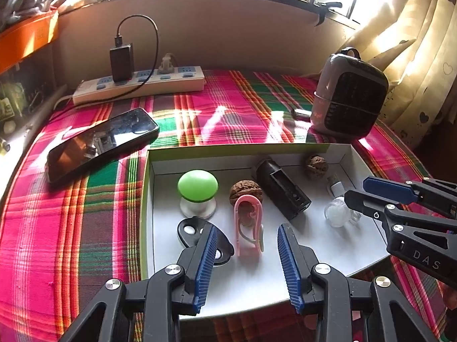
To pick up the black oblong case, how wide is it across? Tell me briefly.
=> 2.7 centimeters, roughly.
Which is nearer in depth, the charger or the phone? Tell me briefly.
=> The phone, it seems.
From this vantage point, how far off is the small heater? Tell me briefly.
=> About 25.4 centimeters.
